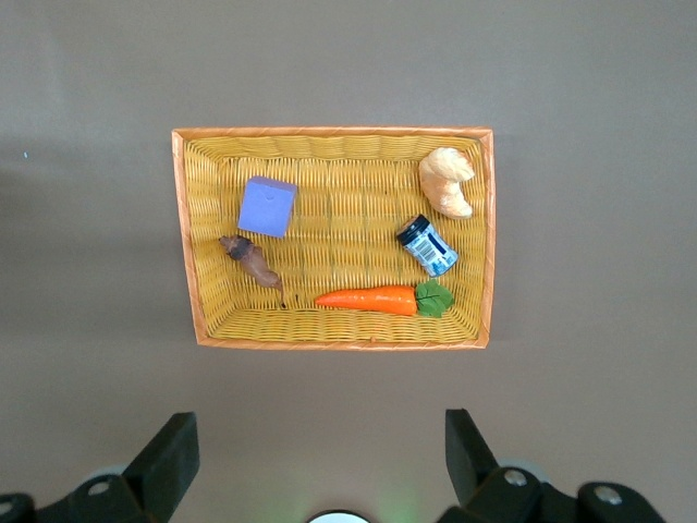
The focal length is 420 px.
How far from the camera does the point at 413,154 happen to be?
551mm

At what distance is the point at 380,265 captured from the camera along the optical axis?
601 mm

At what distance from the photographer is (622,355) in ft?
2.04

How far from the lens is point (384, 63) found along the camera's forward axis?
551 millimetres

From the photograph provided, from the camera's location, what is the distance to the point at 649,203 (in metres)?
0.58

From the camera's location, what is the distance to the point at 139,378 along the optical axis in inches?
25.40

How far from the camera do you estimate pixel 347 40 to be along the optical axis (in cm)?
54.7

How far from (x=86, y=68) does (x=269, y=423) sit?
56.8 cm

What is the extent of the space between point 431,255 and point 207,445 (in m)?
0.46

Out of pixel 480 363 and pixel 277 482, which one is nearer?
pixel 480 363

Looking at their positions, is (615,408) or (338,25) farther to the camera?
(615,408)

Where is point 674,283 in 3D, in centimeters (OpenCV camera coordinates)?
(46.4, 3.0, 59.9)

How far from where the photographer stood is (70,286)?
62.0 cm

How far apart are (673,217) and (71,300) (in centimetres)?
87.5

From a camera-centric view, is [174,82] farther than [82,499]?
Yes

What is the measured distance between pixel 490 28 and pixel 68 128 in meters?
0.58

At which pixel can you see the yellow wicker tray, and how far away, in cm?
[328, 332], 57.9 cm

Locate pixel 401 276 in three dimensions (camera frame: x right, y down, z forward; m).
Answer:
(0.072, 0.018, 0.602)
